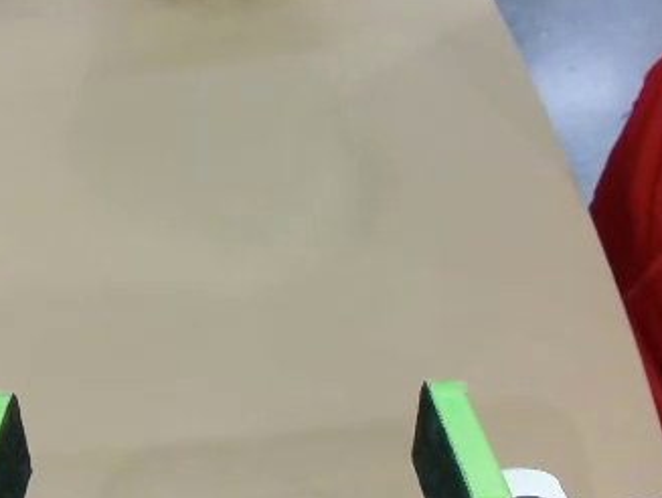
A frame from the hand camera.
<question>what's the gap in depth from point (177, 349) to point (646, 31)</question>
<answer>By about 1579 mm.</answer>
<question>how about point (577, 79), is it farther than 1000 mm from the camera</question>
<answer>yes</answer>
<question>Find the distance between point (405, 156) and the camera.</question>
<answer>About 620 mm from the camera.</answer>
<question>What is the depth value of point (223, 430)?</question>
<answer>The depth is 498 mm.</answer>
<question>Please tell me the depth of point (592, 389) as seen from the camera.</question>
<answer>It's 525 mm away.</answer>
<question>If I'm looking through this camera, how far away is point (57, 256)?</question>
<answer>Estimated at 558 mm.</answer>
